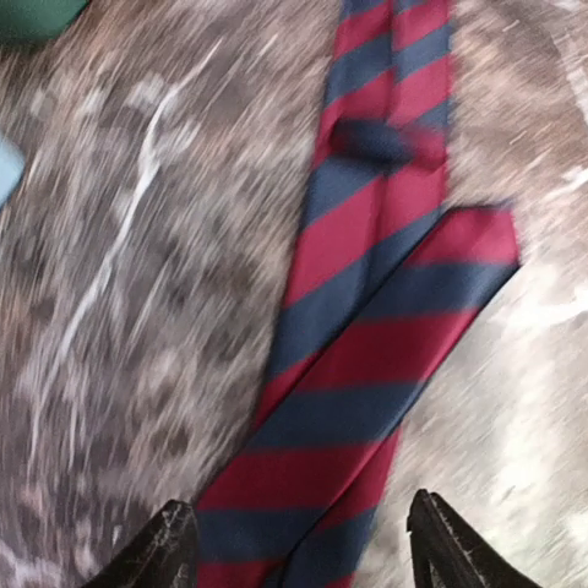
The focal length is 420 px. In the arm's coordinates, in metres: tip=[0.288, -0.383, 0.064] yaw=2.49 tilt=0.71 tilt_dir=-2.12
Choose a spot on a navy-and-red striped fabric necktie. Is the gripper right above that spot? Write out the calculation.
Navy-and-red striped fabric necktie: pixel (393, 275)
Where the gripper would land: (314, 491)
Error right in the image ≈ 0.030 m
Error up in the image ≈ 0.073 m
Image right, in the arm's axes = (cos(yaw), sin(yaw)) = (cos(2.49), sin(2.49)) = (-0.795, 0.606)
Image up, in the arm's axes = (-sin(yaw), cos(yaw)) = (-0.606, -0.795)
Move = error right · image right + error up · image up = 0.030 · (-0.795, 0.606) + 0.073 · (-0.606, -0.795) = (-0.068, -0.040) m
Target = tip + move = (0.288, -0.383) + (-0.068, -0.040) = (0.220, -0.423) m
Length of the move = √((-0.068)² + (-0.040)²) = 0.079 m
Lined up (within 0.02 m)? 0.079 ≥ 0.02, so no
